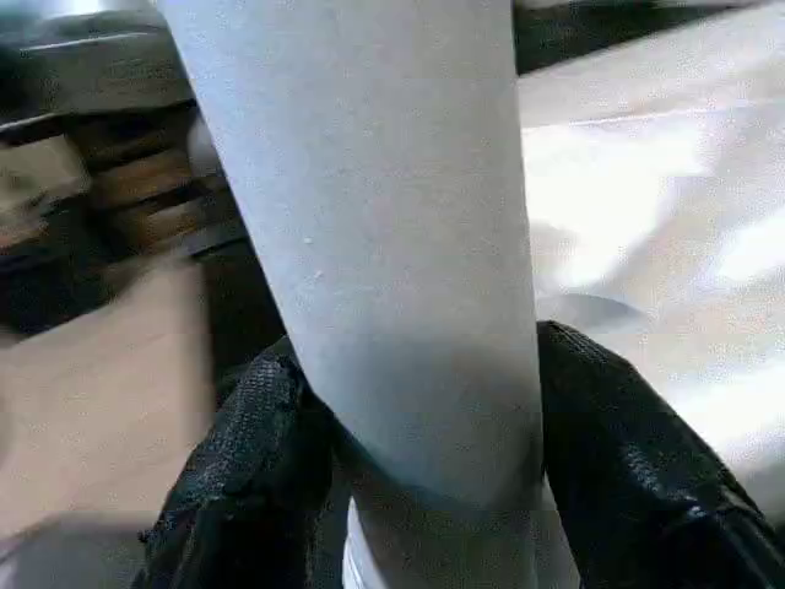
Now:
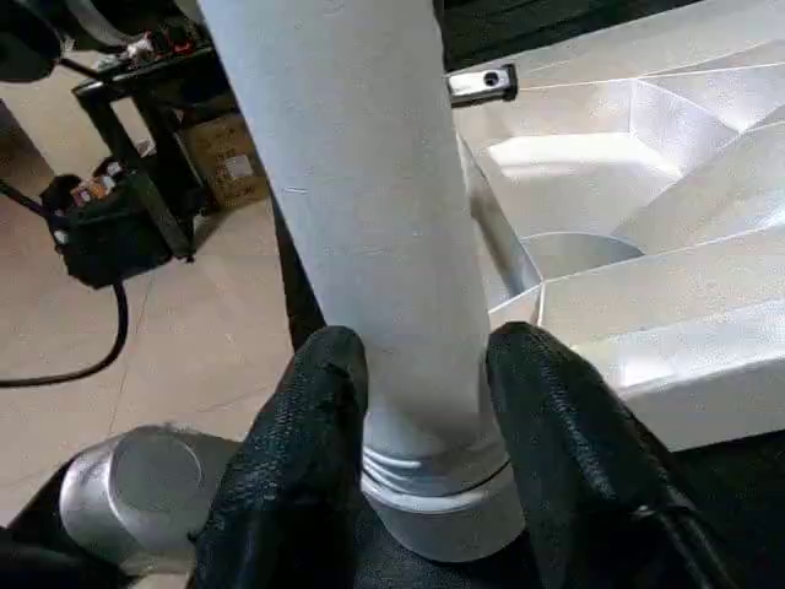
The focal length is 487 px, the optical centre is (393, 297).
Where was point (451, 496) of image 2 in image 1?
out of view
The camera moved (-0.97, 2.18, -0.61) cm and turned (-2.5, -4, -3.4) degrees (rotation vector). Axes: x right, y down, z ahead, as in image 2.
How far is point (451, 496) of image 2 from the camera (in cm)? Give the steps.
Same point in image 1: out of view, so can't triangulate
Depth by eye ≈ 13.1 cm
